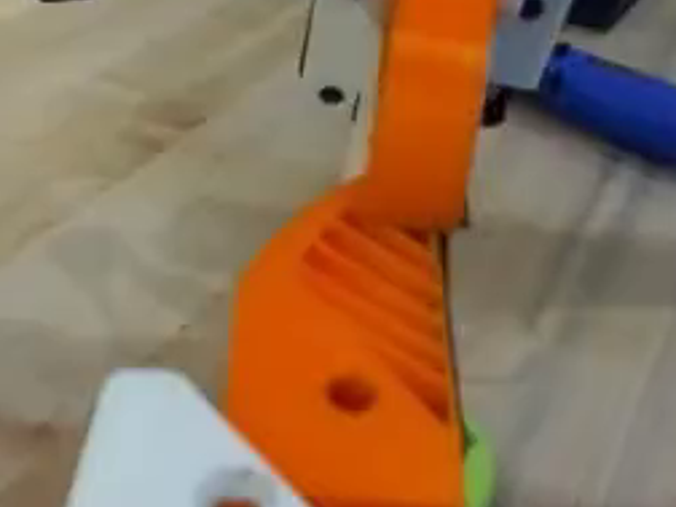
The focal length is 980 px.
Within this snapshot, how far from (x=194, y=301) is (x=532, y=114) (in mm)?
303

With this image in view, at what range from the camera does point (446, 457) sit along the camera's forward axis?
14.5cm

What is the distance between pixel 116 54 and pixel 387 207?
0.492m

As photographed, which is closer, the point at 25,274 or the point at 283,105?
the point at 25,274

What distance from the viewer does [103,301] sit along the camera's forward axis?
1.431ft

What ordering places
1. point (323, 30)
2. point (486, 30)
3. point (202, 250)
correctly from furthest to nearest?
point (202, 250), point (323, 30), point (486, 30)

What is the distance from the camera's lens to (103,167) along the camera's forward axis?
52.5 centimetres

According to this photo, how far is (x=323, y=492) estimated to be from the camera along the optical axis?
139mm

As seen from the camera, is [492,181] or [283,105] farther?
[283,105]

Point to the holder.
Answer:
(478, 489)

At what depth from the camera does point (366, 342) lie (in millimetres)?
162

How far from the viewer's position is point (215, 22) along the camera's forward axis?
69.9cm

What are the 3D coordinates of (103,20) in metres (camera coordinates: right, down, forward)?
(-0.163, -0.162, 0.679)

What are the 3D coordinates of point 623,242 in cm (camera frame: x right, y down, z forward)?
(15.5, -0.6, 53.3)

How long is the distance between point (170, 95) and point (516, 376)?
0.964 ft

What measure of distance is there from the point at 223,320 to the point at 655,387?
196 mm

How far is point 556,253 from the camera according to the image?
51.5 cm

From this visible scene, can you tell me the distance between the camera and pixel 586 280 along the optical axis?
1.639 feet
